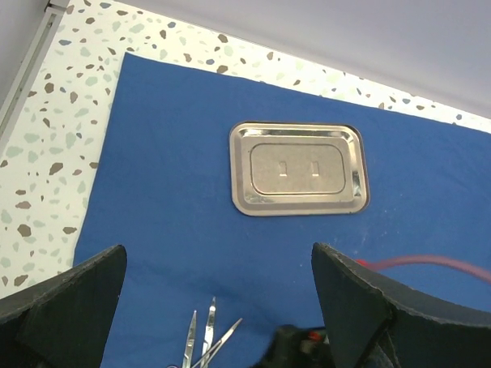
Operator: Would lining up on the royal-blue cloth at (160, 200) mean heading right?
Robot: no
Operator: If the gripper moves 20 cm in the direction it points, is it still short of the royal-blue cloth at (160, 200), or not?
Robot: yes
